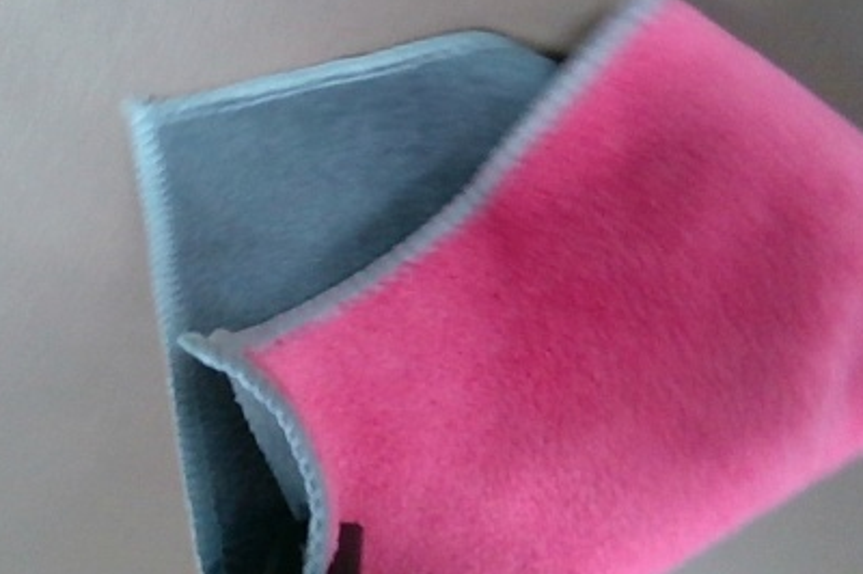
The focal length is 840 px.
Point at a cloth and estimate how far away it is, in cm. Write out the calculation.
Position in the image: (687, 296)
Endpoints: (538, 59), (657, 572)
Span in pixels = √((657 − 538)² + (572 − 59)²) = 527 px
Actual span ≈ 12.1 cm
Depth = focal length × actual span ÷ span in pixels = 840 × 12.1 ÷ 527 = 19.3 cm
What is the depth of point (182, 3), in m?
0.198
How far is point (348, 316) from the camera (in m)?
0.188
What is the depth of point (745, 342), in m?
0.191
